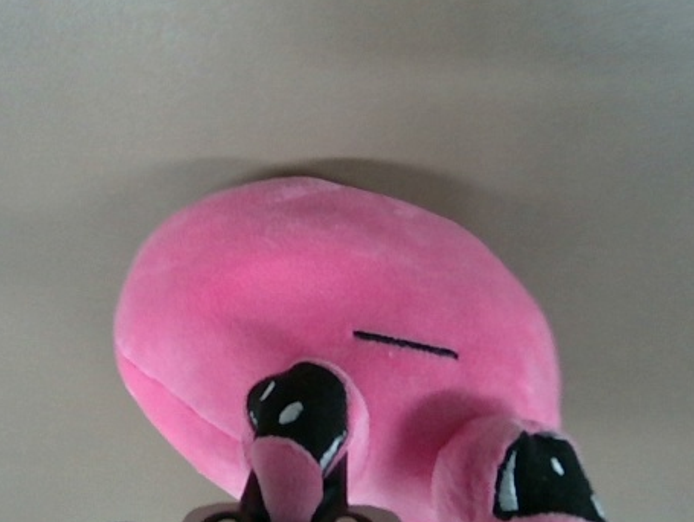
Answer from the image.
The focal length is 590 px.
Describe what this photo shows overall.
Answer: A soft pink plush toy with a rounded body lies on a plain surface. It has two bulging eyes with black and white details and a short, dark line on its body. Part of a dark gripper shows at the bottom edge.
How far from the camera would you say pixel x=272, y=283 is? (in meters) Just the number.
Answer: 0.196
So is pixel x=592, y=159 further from the camera than 0.5 meters, would you say?
Answer: no
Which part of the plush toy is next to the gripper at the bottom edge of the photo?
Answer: One of its bulging eyes
Out of pixel x=526, y=41 and the hot-pink blob near x=304, y=289, which is closer in?
Answer: hot-pink blob near x=304, y=289
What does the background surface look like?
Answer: It is a plain, greyish-beige surface.
